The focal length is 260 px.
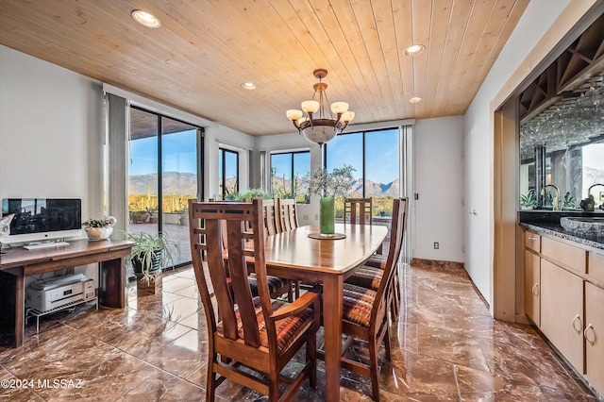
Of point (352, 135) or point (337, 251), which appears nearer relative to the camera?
point (337, 251)

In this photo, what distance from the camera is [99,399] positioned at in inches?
59.8

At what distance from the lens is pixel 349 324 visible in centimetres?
153

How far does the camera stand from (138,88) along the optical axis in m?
3.34

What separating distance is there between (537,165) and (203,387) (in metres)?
3.80

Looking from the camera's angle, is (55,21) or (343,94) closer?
(55,21)

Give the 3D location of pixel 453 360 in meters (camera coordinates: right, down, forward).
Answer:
(1.08, 1.14, 1.89)

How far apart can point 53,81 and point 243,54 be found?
207 centimetres

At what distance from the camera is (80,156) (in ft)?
9.88

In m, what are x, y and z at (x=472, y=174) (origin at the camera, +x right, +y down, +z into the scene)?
(2.32, -0.37, 3.58)

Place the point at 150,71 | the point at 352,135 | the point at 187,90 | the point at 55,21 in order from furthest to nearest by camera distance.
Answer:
the point at 352,135 → the point at 187,90 → the point at 150,71 → the point at 55,21

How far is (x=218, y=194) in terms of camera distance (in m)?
5.07

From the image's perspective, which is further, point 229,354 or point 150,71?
point 150,71

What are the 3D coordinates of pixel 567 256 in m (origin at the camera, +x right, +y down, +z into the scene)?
(1.75, 0.36, 1.73)

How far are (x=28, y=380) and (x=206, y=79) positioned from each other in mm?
2980

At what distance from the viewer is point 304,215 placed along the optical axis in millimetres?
5676

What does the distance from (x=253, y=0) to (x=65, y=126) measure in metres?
2.56

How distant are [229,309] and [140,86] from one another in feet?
10.7

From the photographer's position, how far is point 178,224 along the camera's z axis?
4438 mm

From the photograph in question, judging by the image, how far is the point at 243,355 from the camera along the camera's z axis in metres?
1.29

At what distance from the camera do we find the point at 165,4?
6.02 ft

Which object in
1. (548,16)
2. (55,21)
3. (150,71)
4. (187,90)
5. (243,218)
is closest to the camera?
(243,218)

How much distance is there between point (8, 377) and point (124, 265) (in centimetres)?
122
